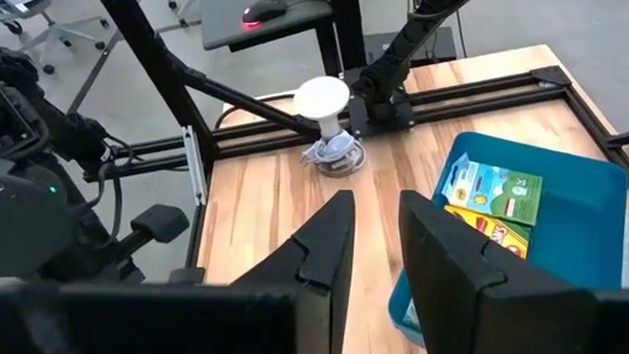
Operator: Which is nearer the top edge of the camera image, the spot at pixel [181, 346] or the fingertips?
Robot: the fingertips
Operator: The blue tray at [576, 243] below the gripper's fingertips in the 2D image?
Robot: yes
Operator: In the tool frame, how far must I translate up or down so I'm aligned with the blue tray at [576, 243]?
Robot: down: 0.212 m
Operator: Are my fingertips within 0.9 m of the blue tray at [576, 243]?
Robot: yes
